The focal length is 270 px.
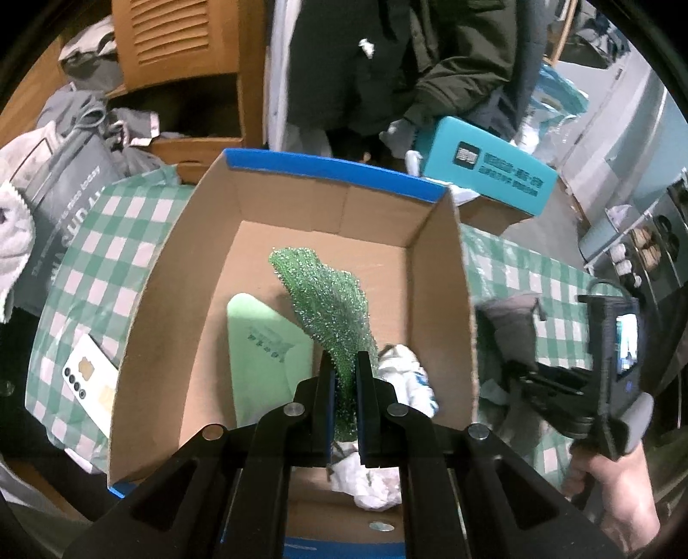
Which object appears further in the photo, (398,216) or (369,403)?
(398,216)

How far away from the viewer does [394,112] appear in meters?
0.462

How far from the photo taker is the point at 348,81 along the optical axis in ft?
1.289

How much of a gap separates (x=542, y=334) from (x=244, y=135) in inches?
31.77

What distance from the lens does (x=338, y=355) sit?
0.117 m

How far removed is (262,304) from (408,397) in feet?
0.561

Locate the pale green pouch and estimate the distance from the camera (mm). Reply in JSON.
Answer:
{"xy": [267, 344], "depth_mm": 248}

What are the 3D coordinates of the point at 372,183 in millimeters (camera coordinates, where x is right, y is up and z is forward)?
(29, 101, 235)

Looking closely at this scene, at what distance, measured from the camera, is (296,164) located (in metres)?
0.225

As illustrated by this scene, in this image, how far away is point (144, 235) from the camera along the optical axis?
11.24 inches

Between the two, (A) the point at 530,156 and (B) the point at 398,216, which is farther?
(A) the point at 530,156

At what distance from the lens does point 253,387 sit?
0.744 feet

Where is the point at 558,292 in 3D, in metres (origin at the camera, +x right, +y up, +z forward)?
(0.378, -0.005, 0.347)

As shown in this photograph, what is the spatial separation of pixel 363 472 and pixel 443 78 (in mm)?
585

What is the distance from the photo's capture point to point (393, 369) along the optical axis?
0.198 meters

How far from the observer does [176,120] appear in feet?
2.092

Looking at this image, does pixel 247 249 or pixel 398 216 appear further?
pixel 247 249

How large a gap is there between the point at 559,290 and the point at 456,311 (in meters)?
0.338

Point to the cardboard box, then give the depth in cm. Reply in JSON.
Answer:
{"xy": [434, 275], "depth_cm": 23.6}
